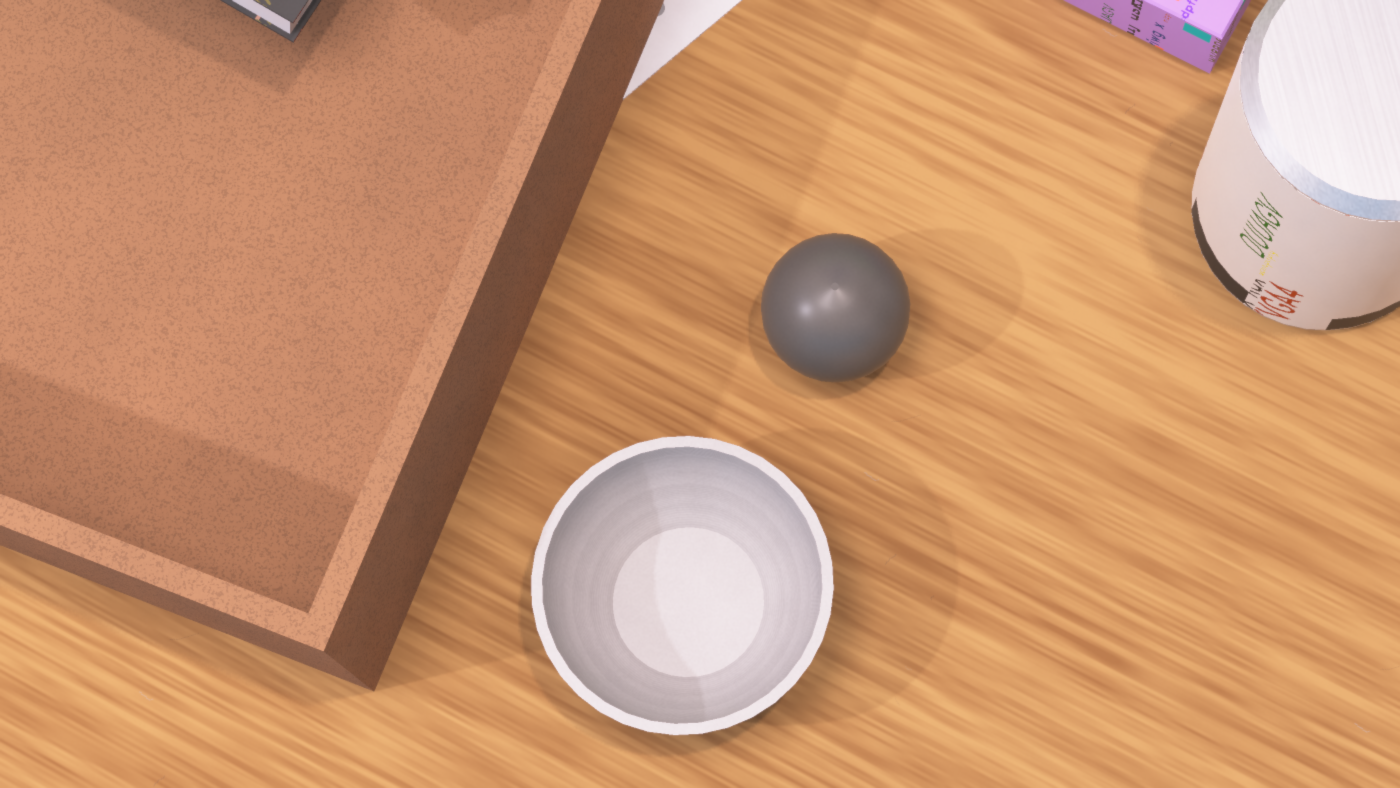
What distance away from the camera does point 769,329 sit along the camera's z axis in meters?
0.751

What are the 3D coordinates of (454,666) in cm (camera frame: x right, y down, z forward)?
(-7.1, 7.8, 76.0)

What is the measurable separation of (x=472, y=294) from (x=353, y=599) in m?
0.087

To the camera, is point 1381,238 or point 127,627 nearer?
point 1381,238

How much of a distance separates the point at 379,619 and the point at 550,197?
0.422ft

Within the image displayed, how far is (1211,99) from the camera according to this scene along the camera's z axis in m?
0.790

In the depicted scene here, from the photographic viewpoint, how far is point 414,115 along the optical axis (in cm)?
80.0

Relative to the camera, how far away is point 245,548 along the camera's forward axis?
0.769 m

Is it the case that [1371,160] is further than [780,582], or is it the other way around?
[780,582]

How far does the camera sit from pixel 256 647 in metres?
0.765

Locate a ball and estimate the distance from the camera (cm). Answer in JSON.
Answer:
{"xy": [835, 307], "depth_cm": 73.6}

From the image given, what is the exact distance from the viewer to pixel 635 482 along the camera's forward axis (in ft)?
2.465

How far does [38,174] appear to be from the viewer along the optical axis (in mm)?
802

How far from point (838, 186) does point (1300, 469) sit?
6.23 inches

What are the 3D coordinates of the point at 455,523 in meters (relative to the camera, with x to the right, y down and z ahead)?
(-0.071, 0.038, 0.770)

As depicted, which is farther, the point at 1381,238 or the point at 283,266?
the point at 283,266

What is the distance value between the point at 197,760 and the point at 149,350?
0.403 feet

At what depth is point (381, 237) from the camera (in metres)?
0.791
